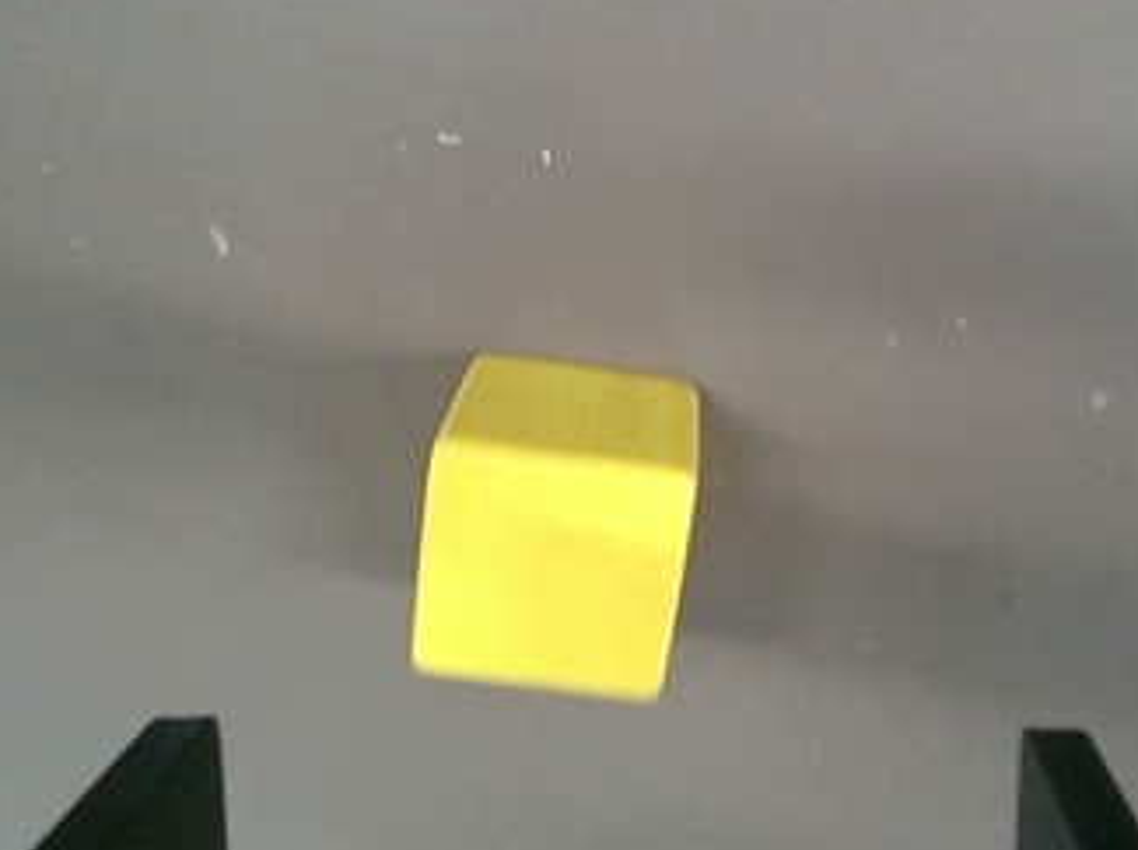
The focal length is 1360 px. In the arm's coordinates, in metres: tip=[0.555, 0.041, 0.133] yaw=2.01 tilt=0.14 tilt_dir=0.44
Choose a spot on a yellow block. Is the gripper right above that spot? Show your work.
Yellow block: at (561, 473)
Going straight down, the gripper lands at: (659, 461)
Gap right in the picture: about -0.017 m
Gap up in the picture: about 0.000 m
Picture right, in the arm's axes = (cos(yaw), sin(yaw)) = (cos(2.01), sin(2.01)) = (-0.425, 0.905)
Picture up, in the arm's axes = (-sin(yaw), cos(yaw)) = (-0.905, -0.425)
Move = gap right * picture right + gap up * picture up = -0.017 * (-0.425, 0.905) + 0.000 * (-0.905, -0.425) = (0.007, -0.015) m
Goal = tip + move = (0.555, 0.041) + (0.007, -0.015) = (0.562, 0.026) m
Length of the move = sqrt(0.007^2 + (-0.015)^2) = 0.017 m
Lined up (within 0.02 m)? 0.017 < 0.02, so yes
